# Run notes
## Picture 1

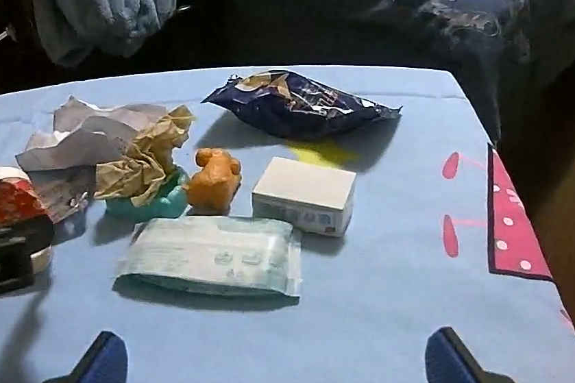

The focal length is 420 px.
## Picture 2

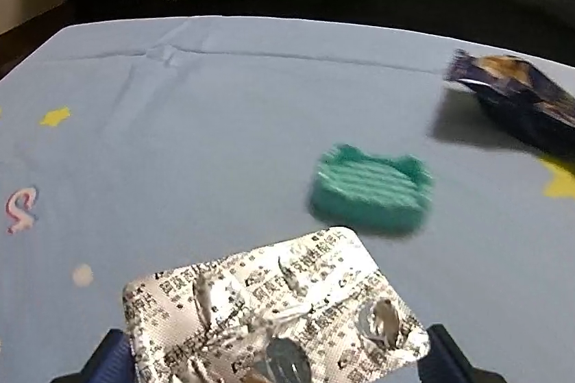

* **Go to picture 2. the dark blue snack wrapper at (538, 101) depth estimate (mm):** 199
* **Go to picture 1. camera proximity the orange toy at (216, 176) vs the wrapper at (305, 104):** orange toy
